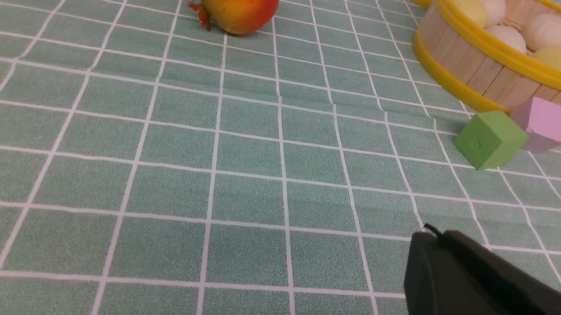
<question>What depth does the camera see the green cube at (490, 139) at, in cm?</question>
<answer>30</answer>
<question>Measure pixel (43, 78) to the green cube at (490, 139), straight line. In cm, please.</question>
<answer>32</answer>
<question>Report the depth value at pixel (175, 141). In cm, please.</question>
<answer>25</answer>
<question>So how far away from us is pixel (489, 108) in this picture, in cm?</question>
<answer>37</answer>
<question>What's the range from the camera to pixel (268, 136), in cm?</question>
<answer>28</answer>
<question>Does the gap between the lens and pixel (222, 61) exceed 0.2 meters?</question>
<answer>yep</answer>
